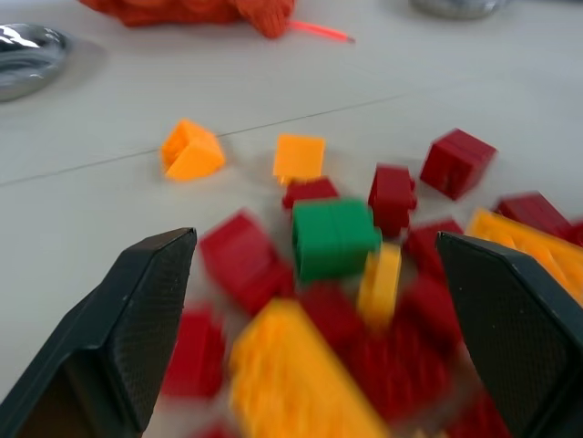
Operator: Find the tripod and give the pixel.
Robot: Tripod not found
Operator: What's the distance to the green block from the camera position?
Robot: Approx. 18.1 cm
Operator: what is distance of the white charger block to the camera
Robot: Not in view
